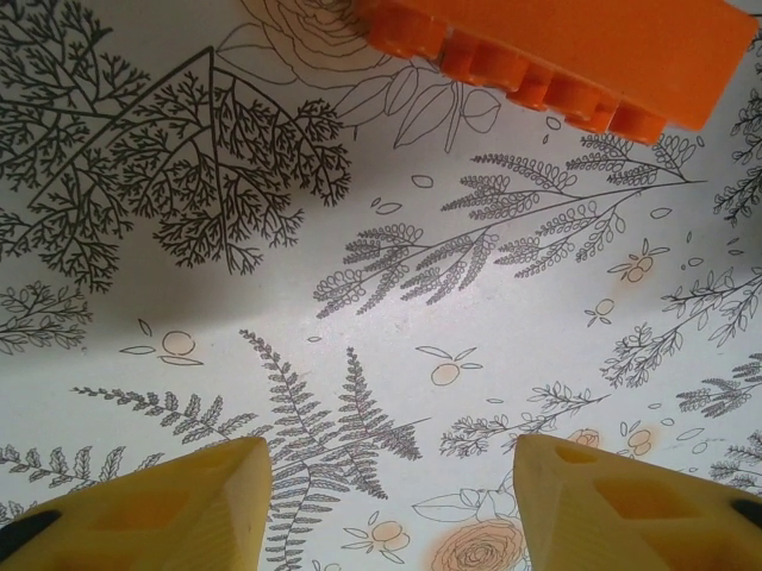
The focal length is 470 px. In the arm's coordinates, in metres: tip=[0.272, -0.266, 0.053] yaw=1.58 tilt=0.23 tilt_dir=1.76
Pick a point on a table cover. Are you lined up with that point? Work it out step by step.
Table cover: pixel (476, 357)
Where the gripper would land: (360, 357)
Offset right in the image ≈ 0.035 m
Offset up in the image ≈ -0.005 m
Image right, in the arm's axes = (cos(yaw), sin(yaw)) = (cos(1.58), sin(1.58)) = (-0.009, 1.000)
Image up, in the arm's axes = (-sin(yaw), cos(yaw)) = (-1.000, -0.009)
Move = offset right * image right + offset up * image up = 0.035 * (-0.009, 1.000) + (-0.005) * (-1.000, -0.009) = (0.005, 0.035) m
New position = tip + move = (0.272, -0.266) + (0.005, 0.035) = (0.277, -0.231) m
Distance to move = sqrt(0.005^2 + 0.035^2) = 0.035 m
Lined up (within 0.02 m)? 0.035 >= 0.02, so no
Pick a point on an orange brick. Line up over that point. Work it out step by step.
Orange brick: pixel (572, 54)
Where the gripper would land: (360, 357)
Offset right in the image ≈ 0.032 m
Offset up in the image ≈ 0.074 m
Image right, in the arm's axes = (cos(yaw), sin(yaw)) = (cos(1.58), sin(1.58)) = (-0.009, 1.000)
Image up, in the arm's axes = (-sin(yaw), cos(yaw)) = (-1.000, -0.009)
Move = offset right * image right + offset up * image up = 0.032 * (-0.009, 1.000) + 0.074 * (-1.000, -0.009) = (-0.074, 0.031) m
New position = tip + move = (0.272, -0.266) + (-0.074, 0.031) = (0.198, -0.235) m
Distance to move = sqrt((-0.074)^2 + 0.031^2) = 0.080 m
Lined up to begin with (within 0.02 m)? 0.080 >= 0.02, so no
